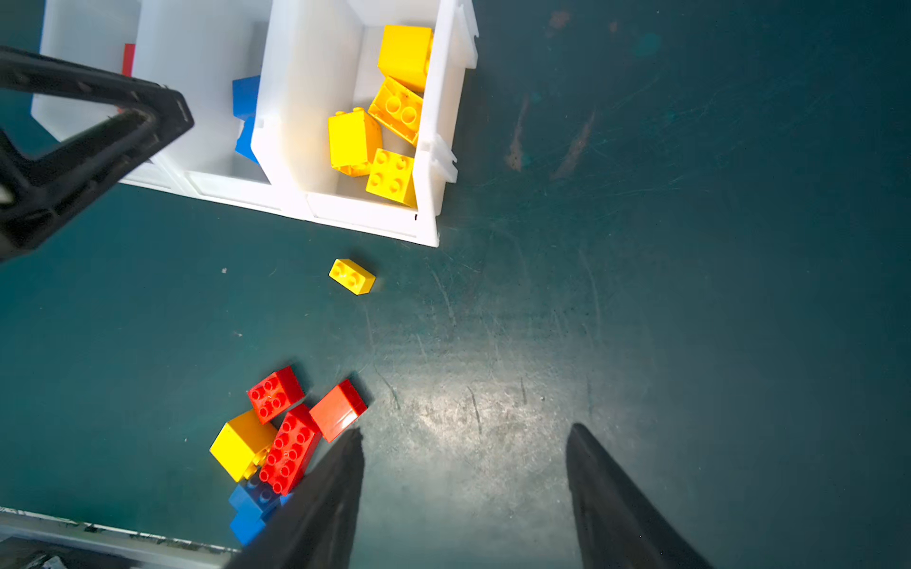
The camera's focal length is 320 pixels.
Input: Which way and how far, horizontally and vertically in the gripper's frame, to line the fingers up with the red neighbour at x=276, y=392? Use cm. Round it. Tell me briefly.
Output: Go 16 centimeters to the left and 13 centimeters down.
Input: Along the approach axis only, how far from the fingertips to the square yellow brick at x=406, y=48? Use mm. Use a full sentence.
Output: The forward distance from the fingertips along the tool axis to the square yellow brick at x=406, y=48 is 230 millimeters.
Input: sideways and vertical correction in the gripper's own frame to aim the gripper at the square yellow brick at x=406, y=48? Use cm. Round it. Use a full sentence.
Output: The gripper should go 4 centimeters to the left and 12 centimeters up.
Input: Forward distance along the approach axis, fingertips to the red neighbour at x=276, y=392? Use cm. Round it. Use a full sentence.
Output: Only counting the approach direction, the red neighbour at x=276, y=392 is forward of the fingertip plane by 15 centimeters.
